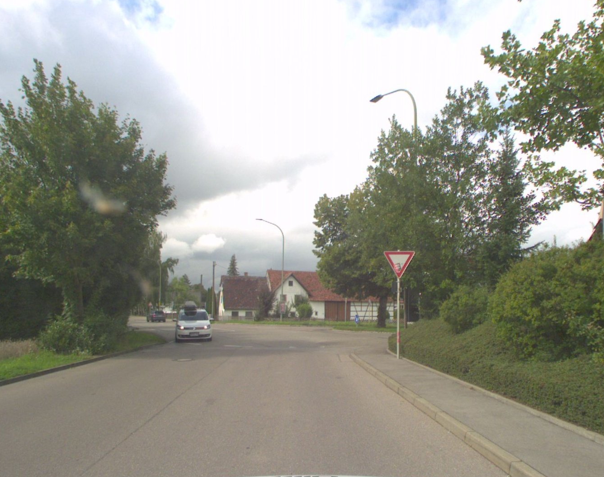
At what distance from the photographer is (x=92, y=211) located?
1406 centimetres

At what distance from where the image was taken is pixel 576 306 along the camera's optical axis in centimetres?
566

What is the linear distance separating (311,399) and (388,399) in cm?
130

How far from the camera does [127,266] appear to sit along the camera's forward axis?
19510 millimetres

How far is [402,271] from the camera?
1225 cm

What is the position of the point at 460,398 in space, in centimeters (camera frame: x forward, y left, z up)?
(647, -243, -242)

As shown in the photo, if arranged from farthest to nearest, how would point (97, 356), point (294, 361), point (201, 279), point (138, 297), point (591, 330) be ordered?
point (201, 279) > point (138, 297) > point (97, 356) > point (294, 361) > point (591, 330)

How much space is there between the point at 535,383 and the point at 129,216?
1388cm

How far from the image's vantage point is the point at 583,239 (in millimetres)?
6421

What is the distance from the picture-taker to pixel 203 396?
7487 millimetres

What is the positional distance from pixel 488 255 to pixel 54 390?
10836 mm

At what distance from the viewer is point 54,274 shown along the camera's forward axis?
15.3 meters

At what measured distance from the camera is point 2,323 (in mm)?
17413

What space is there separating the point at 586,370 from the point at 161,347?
1622 cm

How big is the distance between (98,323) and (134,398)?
8.80 meters

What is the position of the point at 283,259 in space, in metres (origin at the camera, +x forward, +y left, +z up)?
(44.89, 1.93, -2.22)

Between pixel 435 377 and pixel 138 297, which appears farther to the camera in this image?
pixel 138 297

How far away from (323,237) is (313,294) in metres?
38.2

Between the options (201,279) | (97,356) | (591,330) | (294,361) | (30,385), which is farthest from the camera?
(201,279)

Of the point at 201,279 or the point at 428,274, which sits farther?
the point at 201,279

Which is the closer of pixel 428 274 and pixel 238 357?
pixel 428 274

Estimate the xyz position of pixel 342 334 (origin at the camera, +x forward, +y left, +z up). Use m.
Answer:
(25.24, -2.40, -5.58)

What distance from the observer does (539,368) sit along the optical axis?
5952 mm
